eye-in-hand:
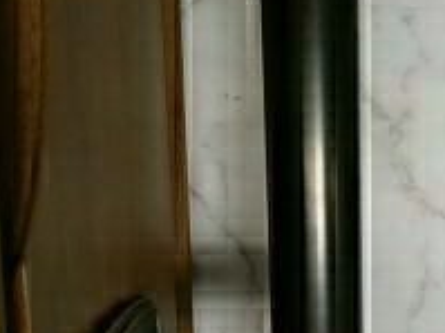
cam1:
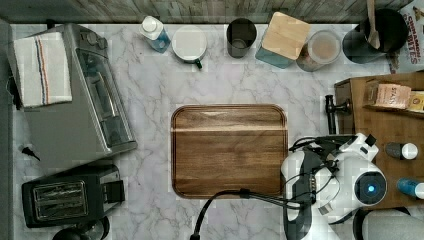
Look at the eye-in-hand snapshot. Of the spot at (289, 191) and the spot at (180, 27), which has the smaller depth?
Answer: The spot at (289, 191).
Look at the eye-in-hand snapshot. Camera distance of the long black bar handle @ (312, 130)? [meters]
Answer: Roughly 0.147 metres.
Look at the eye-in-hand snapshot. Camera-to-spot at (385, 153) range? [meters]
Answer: Roughly 0.227 metres.
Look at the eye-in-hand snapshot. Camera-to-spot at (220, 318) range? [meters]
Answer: Roughly 0.247 metres.
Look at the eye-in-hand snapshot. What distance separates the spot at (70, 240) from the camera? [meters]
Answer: Roughly 0.147 metres.
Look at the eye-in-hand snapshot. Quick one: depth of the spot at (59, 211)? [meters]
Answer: Roughly 0.141 metres.
